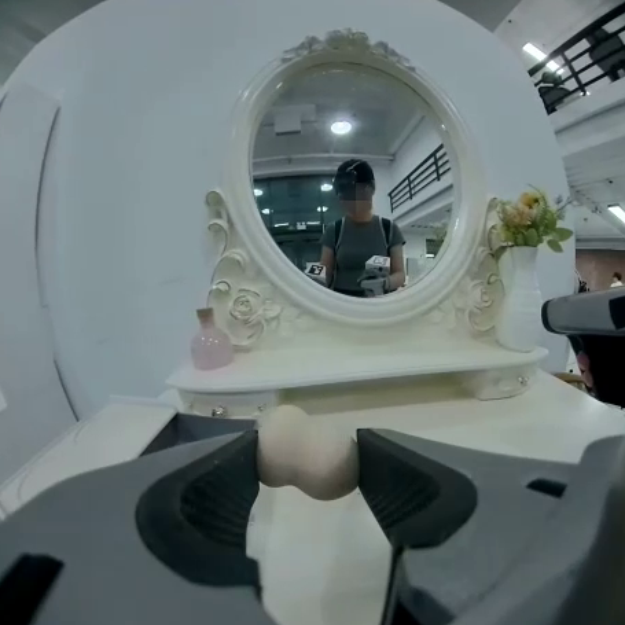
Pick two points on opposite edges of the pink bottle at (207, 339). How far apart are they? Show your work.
True size ≈ 6.3 cm
Endpoints: (192, 339), (228, 339)
Size in pixels = 228 - 192 = 36 px
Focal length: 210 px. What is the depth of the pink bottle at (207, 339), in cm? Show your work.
Depth = focal length · true size / size in pixels = 210 · 6.3 / 36 = 36.8 cm
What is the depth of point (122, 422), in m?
0.217
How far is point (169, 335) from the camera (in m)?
0.447
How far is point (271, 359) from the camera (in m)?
0.373
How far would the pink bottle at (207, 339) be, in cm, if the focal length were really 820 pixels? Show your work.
Depth = focal length · true size / size in pixels = 820 · 6.3 / 36 = 143.5 cm
